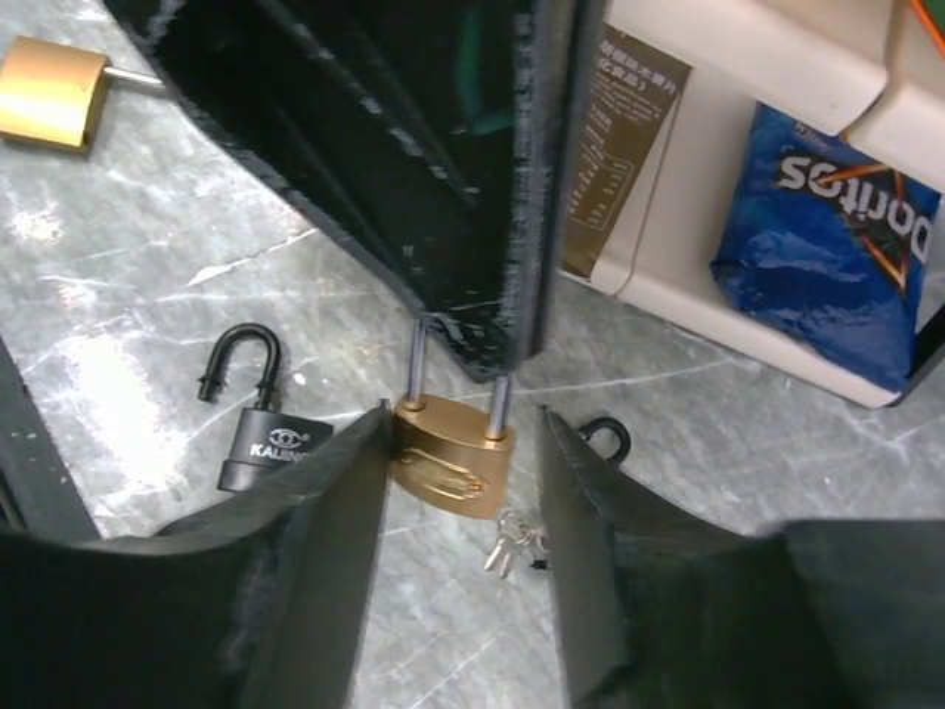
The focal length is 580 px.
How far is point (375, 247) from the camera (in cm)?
10.5
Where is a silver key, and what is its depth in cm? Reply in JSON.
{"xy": [517, 532], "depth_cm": 37.0}
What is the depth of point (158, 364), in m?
0.344
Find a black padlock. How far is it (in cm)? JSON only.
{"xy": [273, 439], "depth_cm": 32.5}
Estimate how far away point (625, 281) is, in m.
0.406
